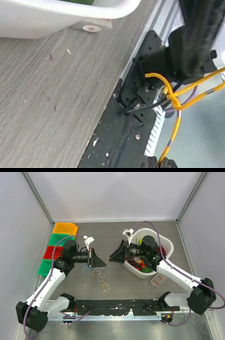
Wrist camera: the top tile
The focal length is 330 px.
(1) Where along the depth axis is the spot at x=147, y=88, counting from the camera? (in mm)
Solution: 585
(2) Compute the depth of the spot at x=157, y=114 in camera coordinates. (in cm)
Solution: 60.8
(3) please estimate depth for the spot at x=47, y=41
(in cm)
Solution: 47.5
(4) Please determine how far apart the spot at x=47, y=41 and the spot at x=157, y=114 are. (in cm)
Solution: 24.5
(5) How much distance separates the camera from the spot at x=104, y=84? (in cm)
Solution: 53.0
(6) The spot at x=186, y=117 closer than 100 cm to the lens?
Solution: yep
